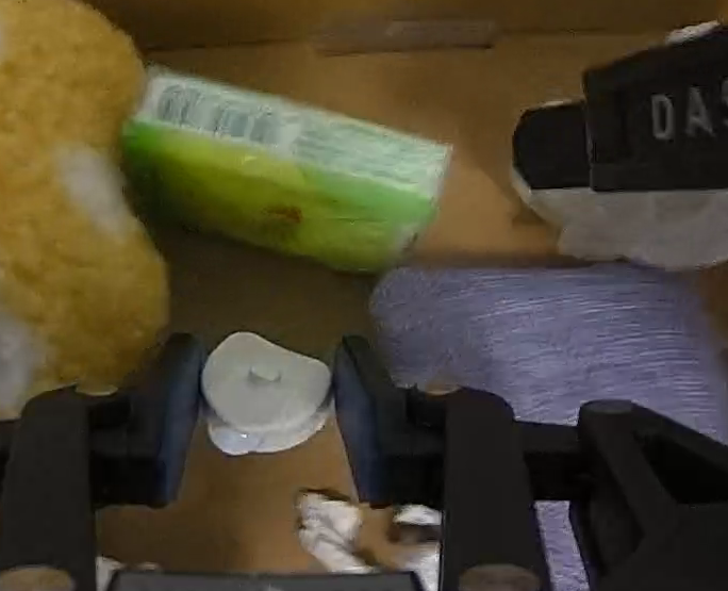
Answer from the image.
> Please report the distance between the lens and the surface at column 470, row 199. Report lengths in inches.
It's 8.3 in away.
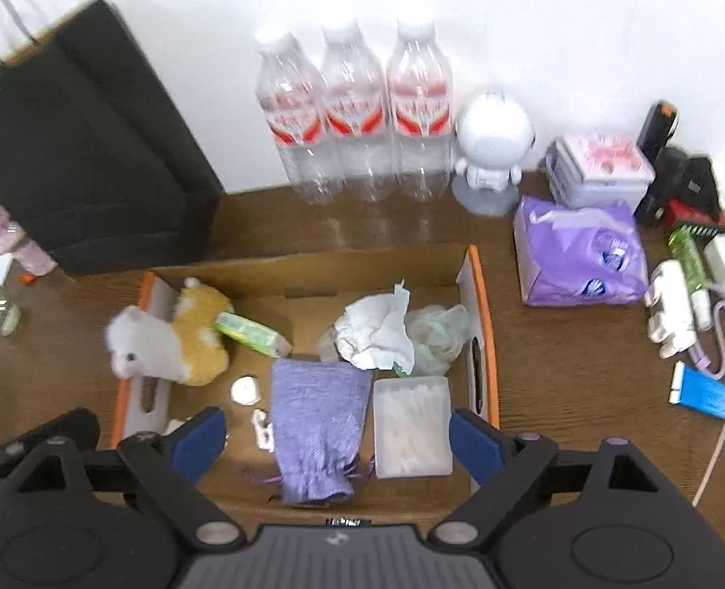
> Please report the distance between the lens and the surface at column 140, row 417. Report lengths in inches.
It's 13.2 in away.
